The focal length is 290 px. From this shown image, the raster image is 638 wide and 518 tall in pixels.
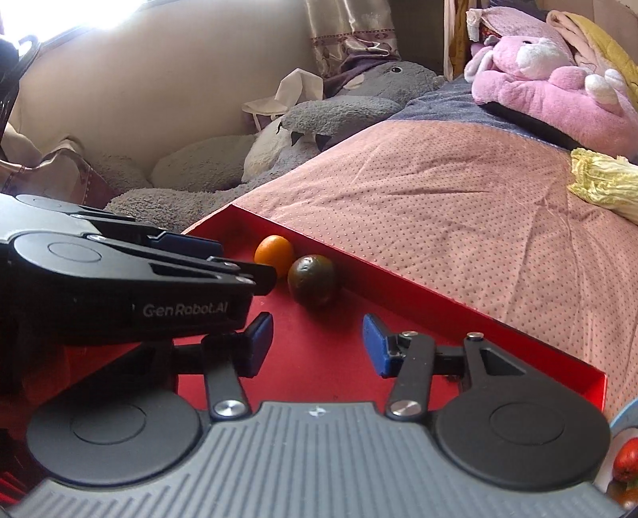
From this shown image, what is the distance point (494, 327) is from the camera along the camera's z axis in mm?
152

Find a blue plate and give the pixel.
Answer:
(619,422)

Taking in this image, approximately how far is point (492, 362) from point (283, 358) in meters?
0.138

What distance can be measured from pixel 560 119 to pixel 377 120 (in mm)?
529

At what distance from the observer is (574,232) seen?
22.9cm

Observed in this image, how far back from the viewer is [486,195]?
28.0 centimetres

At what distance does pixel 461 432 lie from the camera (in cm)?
4.6

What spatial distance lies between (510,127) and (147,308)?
0.547 metres

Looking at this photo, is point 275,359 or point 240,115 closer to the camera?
point 275,359

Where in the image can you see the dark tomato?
(312, 281)

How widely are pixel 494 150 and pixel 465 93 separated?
13.17 inches

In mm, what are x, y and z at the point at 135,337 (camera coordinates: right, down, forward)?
(-52, 25, 71)

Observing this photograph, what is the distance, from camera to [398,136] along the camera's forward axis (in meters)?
0.392

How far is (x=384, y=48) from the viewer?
42.64 inches

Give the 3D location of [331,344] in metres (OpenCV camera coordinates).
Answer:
(0.008, 0.062, 0.190)

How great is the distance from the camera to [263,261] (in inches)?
8.66

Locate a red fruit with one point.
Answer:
(626,458)

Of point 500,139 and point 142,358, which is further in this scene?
point 500,139

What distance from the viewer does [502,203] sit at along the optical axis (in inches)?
10.59

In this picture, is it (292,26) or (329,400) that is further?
(292,26)
